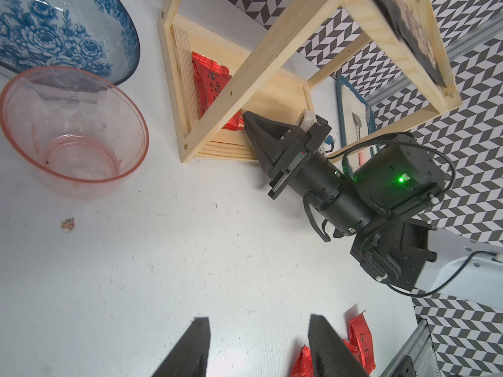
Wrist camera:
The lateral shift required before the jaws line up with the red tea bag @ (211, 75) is 4.9 cm to the left.
